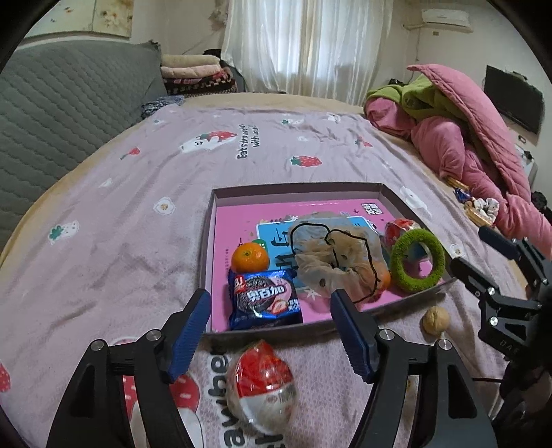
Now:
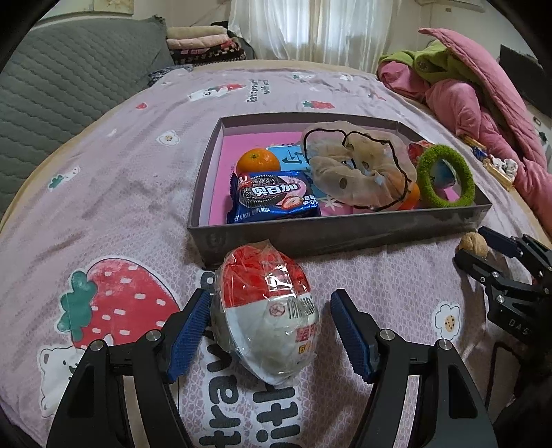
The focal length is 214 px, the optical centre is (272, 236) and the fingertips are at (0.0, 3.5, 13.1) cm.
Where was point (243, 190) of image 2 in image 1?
[240, 295]
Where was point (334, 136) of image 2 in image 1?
[318, 231]
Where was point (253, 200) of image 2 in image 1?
[248, 306]
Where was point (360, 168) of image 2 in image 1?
[339, 260]
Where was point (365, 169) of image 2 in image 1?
[343, 263]
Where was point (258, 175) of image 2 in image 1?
[251, 277]
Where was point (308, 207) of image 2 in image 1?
[292, 312]
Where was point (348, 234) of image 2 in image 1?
[323, 327]
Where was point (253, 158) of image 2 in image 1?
[246, 256]
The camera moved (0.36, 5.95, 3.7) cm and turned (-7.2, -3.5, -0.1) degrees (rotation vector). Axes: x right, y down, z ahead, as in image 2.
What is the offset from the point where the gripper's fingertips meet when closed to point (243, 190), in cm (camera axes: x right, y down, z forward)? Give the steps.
In image 1: (240, 295)
Lens distortion: small
Corrected for the turn = (240, 295) rotated by (7.2, 3.5, 0.1) degrees = (254, 267)
Disparity in y = 267 - 190 = 77 px
Pixels from centre = 267 - 236 = 31 px
Depth = (focal length * move down - pixels from centre * move ahead) / disparity = (214 * 5.95 - 31 * 3.7) / 77 = (1273.3 - 114.7) / 77 = 1158.6 / 77 = 15.0 cm
Right of the camera = (x - centre x) * depth / focal length = (243 - 272) * 15.0 / 214 = -2.0 cm
Down from the camera = (y - centre y) * depth / focal length = (190 - 236) * 15.0 / 214 = -3.2 cm
From the fingertips = (right, down, depth) - fingertips = (-2.0, -3.2, 15.0) - (0.0, 3.5, 13.1) = (-2.0, -6.7, 1.9) cm
If I closed now, would that point be between the fingertips? no
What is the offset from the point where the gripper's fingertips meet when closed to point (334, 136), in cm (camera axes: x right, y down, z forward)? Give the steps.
In image 1: (318, 231)
Lens distortion: too large to triangulate
Depth ~ 17.3 cm
Right of the camera ~ 5.6 cm
Down from the camera ~ -9.1 cm
From the fingertips = (right, down, depth) - fingertips = (5.6, -9.1, 17.3) - (0.0, 3.5, 13.1) = (5.6, -12.6, 4.2) cm
If I closed now, would that point be between the fingertips? no
